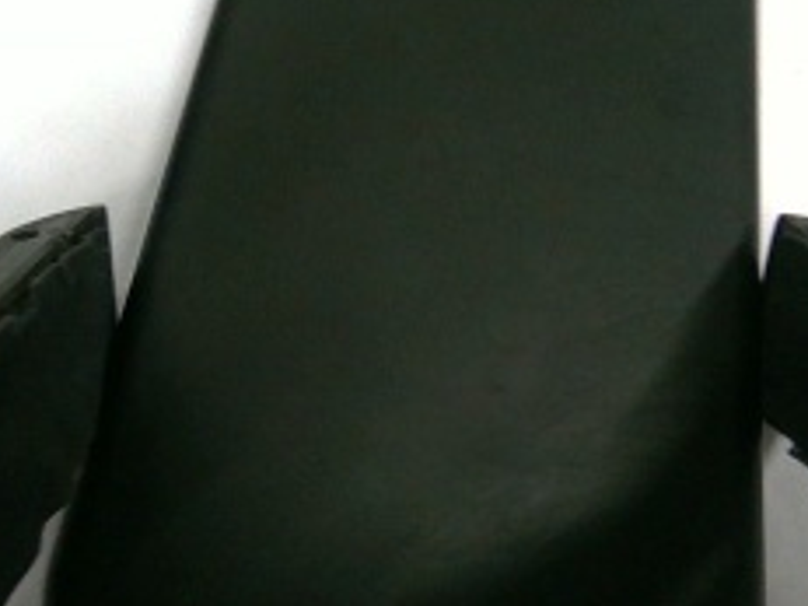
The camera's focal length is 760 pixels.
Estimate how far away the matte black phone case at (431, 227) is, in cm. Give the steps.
Actual span ~ 7.2 cm
Edge pixels: (152, 227), (753, 227)
Apparent span = 753 - 152 = 601 px
Depth = focal length * actual span / apparent span = 760 * 7.2 / 601 = 9.1 cm
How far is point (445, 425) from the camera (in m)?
0.084
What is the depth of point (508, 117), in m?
0.096
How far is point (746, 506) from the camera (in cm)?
8.1
